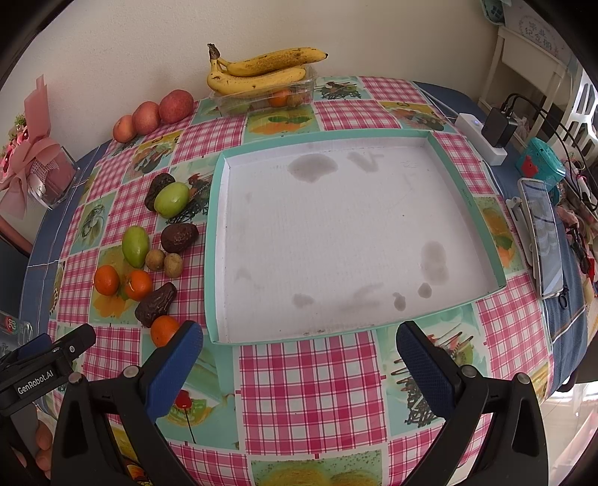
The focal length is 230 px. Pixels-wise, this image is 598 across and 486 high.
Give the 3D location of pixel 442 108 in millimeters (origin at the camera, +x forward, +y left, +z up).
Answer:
(332, -302, 310)

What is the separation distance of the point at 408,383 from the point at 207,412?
0.602 ft

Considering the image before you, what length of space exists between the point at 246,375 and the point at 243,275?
0.096 metres

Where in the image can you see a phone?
(542, 235)

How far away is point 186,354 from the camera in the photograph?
0.084 m

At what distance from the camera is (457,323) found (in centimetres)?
17.9

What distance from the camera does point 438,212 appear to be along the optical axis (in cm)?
22.9

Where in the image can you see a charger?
(497, 127)

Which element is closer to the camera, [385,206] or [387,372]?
[387,372]

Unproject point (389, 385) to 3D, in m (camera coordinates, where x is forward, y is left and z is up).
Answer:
(0.164, -0.079, -0.110)

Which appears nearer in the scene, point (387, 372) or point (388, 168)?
point (387, 372)

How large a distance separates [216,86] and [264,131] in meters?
0.126

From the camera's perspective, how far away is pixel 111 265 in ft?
0.809

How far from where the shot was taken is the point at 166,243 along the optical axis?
0.219 m

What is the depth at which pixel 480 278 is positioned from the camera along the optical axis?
0.193m

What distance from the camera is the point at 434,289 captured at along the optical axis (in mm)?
196

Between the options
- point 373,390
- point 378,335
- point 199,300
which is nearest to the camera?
point 373,390

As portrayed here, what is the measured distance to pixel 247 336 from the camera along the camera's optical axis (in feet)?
0.648

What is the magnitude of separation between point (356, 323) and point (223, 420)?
0.152 m
